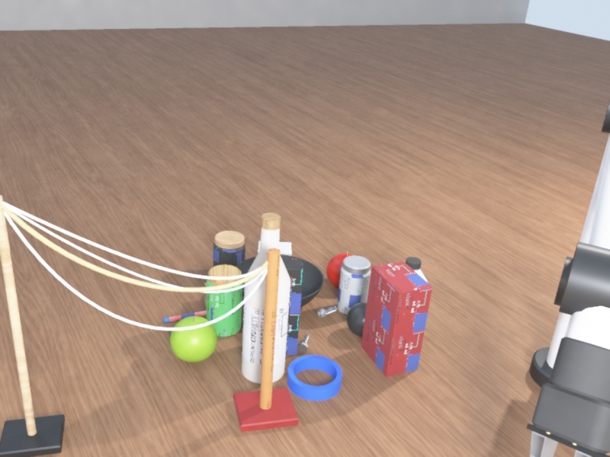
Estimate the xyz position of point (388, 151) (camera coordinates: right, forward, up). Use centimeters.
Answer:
(30.0, 230.0, 27.5)

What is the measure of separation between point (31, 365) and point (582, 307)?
2.908 feet

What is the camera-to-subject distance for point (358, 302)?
129.7 cm

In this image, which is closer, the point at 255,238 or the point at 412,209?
the point at 255,238

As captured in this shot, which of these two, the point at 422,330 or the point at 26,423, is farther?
the point at 422,330

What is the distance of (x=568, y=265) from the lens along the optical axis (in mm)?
1076

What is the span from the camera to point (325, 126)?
2537 mm

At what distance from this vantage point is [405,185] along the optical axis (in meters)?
2.01

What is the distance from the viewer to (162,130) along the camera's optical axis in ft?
7.67

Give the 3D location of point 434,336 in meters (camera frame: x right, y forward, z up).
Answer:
(0.257, 1.274, -0.215)

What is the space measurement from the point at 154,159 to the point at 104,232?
0.54 meters

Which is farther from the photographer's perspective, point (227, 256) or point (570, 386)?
point (227, 256)

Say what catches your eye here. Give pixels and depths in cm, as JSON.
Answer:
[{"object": "jar", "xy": [353, 282], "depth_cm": 127.6}, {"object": "box", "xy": [396, 317], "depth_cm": 109.2}, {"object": "bottle", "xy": [258, 308], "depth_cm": 104.4}]

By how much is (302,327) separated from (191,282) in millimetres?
282

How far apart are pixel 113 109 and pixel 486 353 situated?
1.86 metres

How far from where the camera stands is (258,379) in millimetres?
1104

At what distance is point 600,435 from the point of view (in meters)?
0.68

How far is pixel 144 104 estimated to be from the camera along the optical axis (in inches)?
103.52
